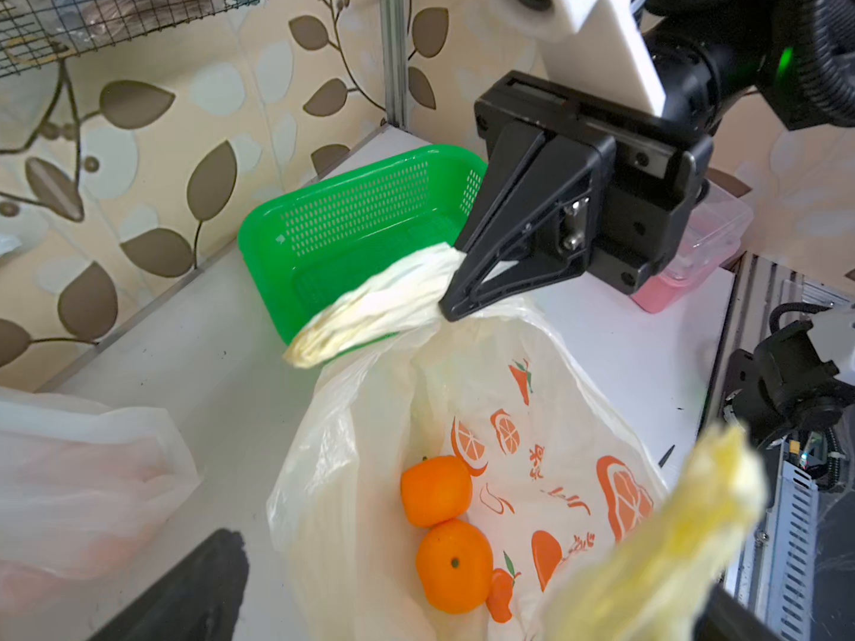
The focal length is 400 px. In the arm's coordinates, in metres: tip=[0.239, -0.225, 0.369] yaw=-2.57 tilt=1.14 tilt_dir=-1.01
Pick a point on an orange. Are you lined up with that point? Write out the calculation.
Orange: pixel (455, 556)
Going straight down, the gripper lands at: (430, 634)
Error right in the picture ≈ 0.018 m
Error up in the picture ≈ 0.042 m
Picture right, in the arm's axes = (cos(yaw), sin(yaw)) = (cos(-2.57), sin(-2.57)) = (-0.841, -0.541)
Picture up, in the arm's axes = (-sin(yaw), cos(yaw)) = (0.541, -0.841)
Move = error right × picture right + error up × picture up = 0.018 × (-0.841, -0.541) + 0.042 × (0.541, -0.841) = (0.008, -0.045) m
Goal = tip + move = (0.239, -0.225) + (0.008, -0.045) = (0.247, -0.270) m
Distance to move = √(0.008² + (-0.045)²) = 0.046 m
Lined up (within 0.02 m)? 0.046 ≥ 0.02, so no
